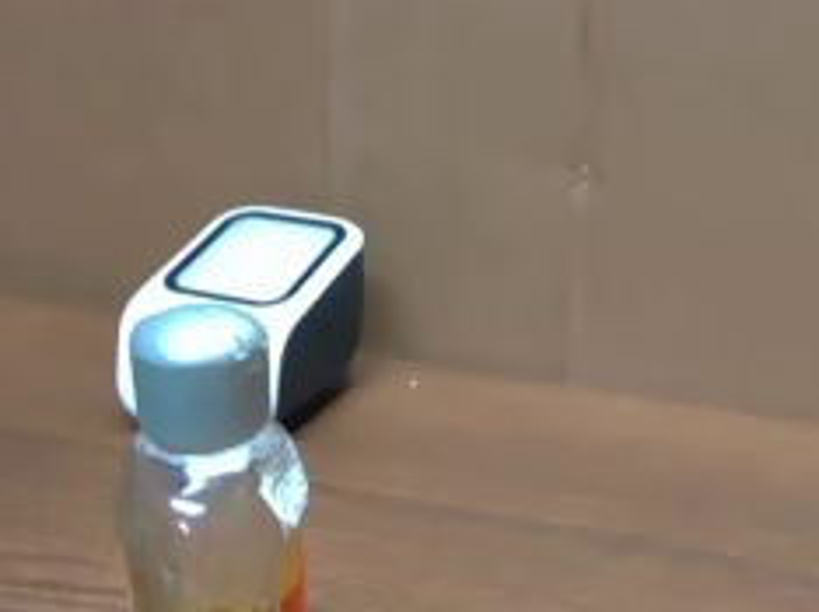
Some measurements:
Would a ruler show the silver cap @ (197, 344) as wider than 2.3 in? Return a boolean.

false

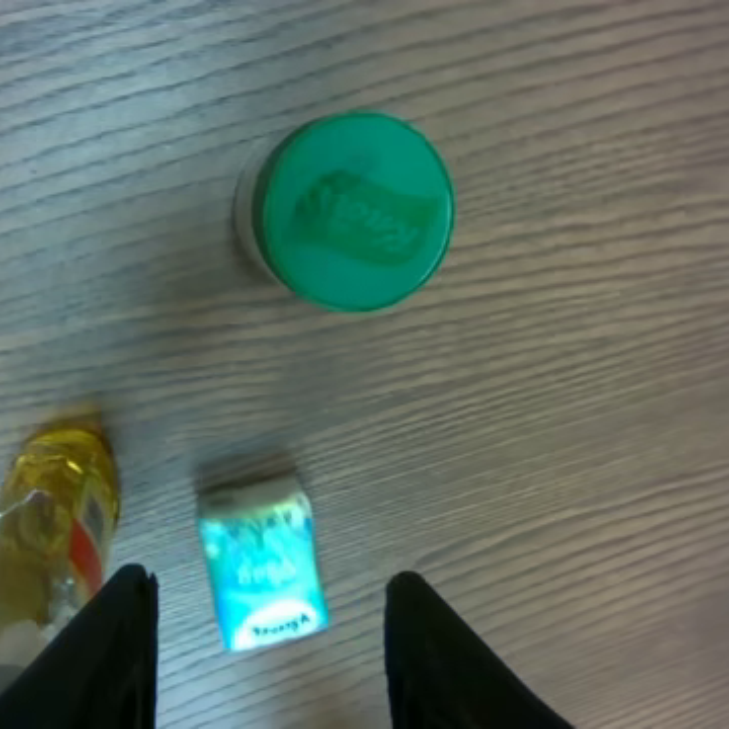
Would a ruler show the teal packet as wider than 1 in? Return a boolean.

true

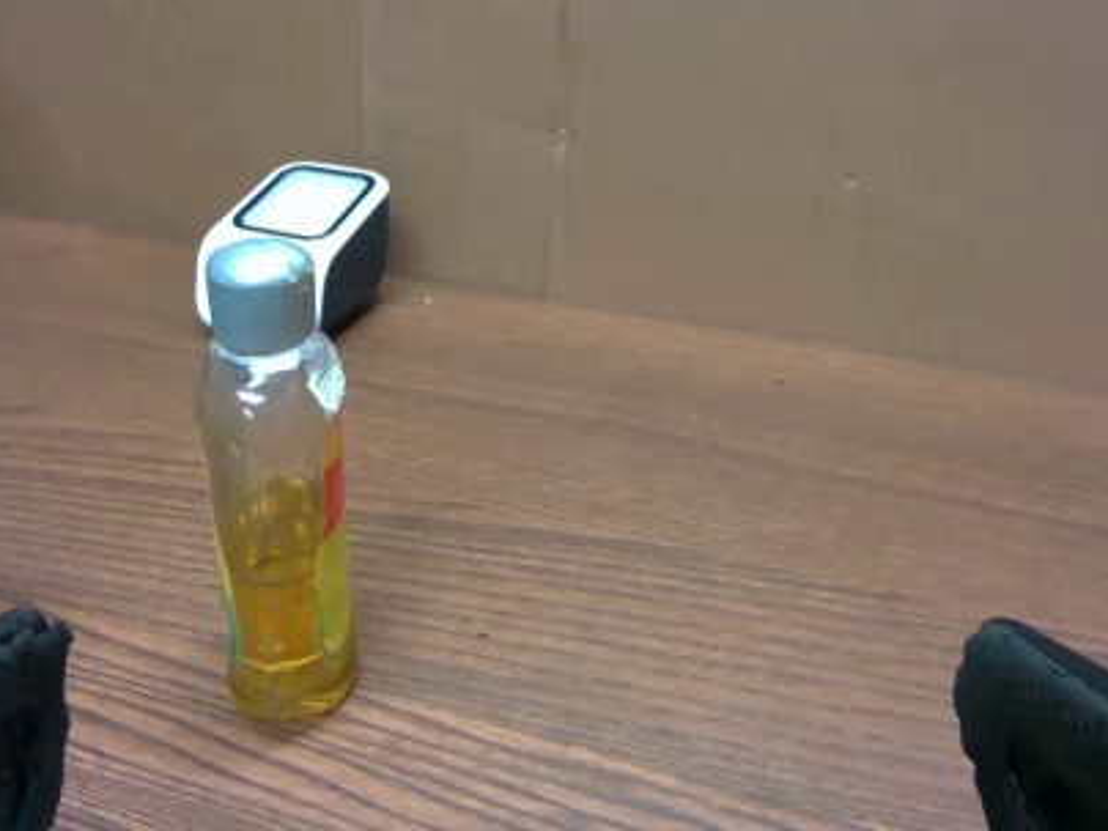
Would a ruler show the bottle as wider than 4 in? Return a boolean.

false

